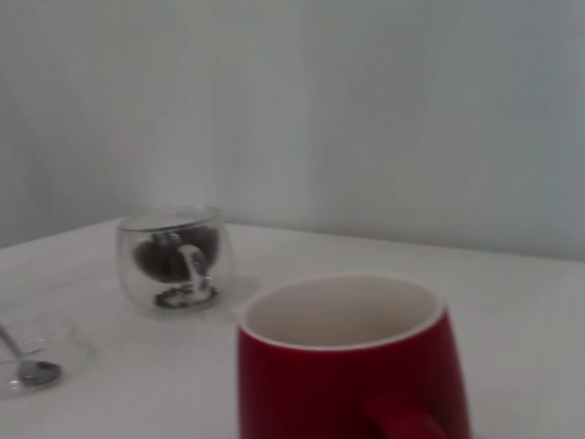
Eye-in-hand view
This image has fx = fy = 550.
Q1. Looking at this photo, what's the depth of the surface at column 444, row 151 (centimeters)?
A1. around 58.5cm

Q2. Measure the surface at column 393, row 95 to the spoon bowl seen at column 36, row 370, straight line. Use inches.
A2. around 17.0in

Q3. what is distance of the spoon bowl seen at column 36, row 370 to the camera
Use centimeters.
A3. around 39.1cm

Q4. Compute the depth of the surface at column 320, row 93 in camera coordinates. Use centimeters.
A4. around 66.1cm

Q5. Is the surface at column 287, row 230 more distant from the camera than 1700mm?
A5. no

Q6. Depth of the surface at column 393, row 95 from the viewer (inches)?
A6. around 23.8in

